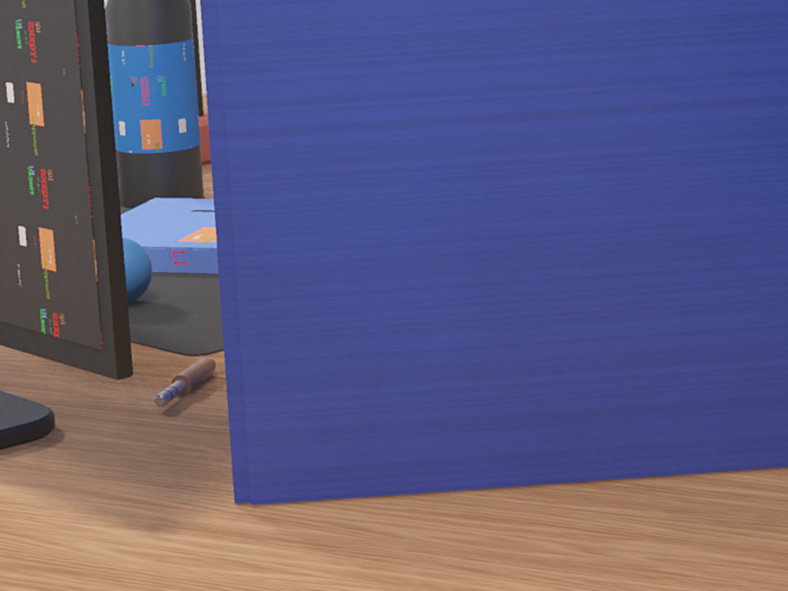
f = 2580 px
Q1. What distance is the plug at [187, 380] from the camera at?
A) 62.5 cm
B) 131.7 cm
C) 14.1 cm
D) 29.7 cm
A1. B

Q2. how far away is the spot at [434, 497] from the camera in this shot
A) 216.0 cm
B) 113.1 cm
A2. B

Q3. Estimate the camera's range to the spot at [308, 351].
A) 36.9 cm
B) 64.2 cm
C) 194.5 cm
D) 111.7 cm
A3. D

